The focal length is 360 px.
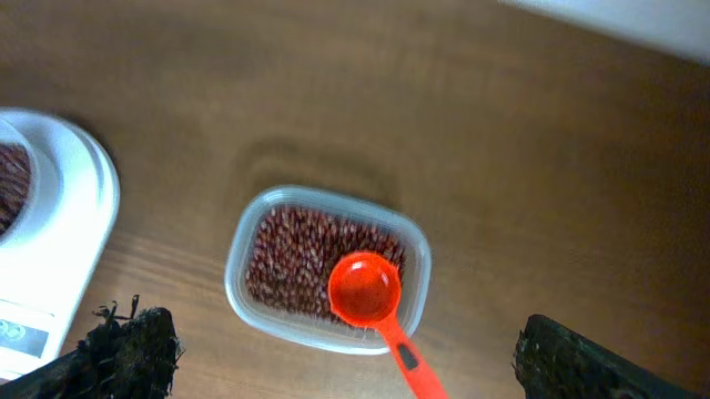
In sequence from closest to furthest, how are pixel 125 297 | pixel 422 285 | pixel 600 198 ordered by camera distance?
1. pixel 422 285
2. pixel 125 297
3. pixel 600 198

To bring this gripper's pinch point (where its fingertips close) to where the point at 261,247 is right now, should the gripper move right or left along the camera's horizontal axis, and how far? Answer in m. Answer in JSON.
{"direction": "left", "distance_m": 0.078}

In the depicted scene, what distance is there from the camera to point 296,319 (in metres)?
0.304

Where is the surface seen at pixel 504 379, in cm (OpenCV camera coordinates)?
(15.4, 18.4, 36.3)

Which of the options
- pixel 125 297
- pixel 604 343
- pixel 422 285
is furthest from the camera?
pixel 604 343

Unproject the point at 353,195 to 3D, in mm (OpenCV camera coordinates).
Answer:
(1, -3, 378)

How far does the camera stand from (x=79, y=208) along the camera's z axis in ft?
1.013

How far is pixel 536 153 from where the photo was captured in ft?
1.356

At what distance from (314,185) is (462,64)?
22.7 cm

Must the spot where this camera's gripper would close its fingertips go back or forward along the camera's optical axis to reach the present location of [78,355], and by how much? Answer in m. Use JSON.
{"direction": "back", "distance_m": 0.028}

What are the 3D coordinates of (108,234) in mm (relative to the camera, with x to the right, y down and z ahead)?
(-232, 34, 339)

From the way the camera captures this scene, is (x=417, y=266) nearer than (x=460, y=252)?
Yes

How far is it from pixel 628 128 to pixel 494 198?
0.667 feet

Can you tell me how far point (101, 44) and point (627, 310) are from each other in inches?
24.98

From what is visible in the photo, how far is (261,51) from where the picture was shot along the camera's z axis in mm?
395

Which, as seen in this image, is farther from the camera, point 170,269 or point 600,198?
point 600,198

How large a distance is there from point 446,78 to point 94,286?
423 millimetres

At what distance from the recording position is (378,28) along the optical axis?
418 millimetres

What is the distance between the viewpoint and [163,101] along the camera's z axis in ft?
1.223

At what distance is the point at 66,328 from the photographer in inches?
12.25

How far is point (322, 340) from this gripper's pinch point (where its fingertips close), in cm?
19.9

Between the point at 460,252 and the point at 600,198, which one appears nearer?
the point at 460,252

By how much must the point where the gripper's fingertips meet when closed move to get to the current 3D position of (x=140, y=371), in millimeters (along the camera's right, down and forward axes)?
(-47, 4, -15)

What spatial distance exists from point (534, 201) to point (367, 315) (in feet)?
0.785

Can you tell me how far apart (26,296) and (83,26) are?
27.6 cm

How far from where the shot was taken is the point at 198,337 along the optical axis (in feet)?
1.105

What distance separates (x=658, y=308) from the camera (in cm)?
39.6
